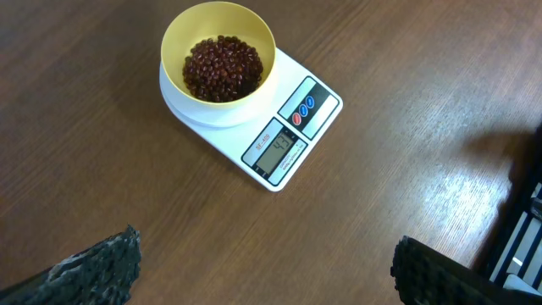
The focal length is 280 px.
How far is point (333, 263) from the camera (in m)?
0.331
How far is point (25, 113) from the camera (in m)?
0.343
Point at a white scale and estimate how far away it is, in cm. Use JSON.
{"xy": [266, 135], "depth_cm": 33.7}
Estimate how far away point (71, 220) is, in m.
0.319
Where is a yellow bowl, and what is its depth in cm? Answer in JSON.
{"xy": [212, 19], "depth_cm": 31.5}
